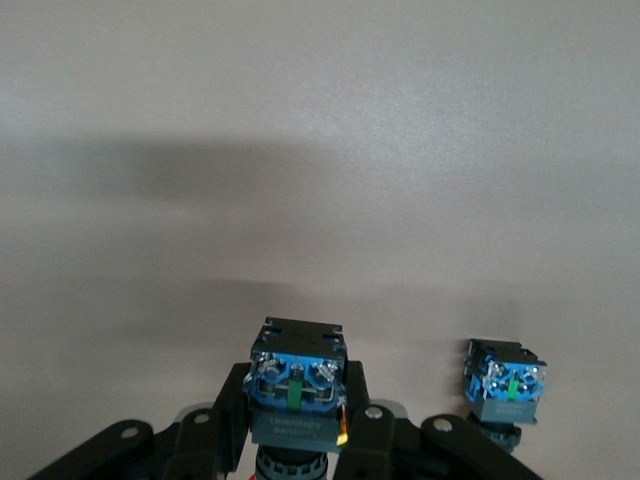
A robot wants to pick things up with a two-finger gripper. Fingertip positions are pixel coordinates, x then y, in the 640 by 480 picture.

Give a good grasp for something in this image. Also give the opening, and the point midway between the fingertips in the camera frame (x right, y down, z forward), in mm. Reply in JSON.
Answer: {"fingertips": [[474, 444], [510, 317]], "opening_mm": 90, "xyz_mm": [104, 87, 235]}

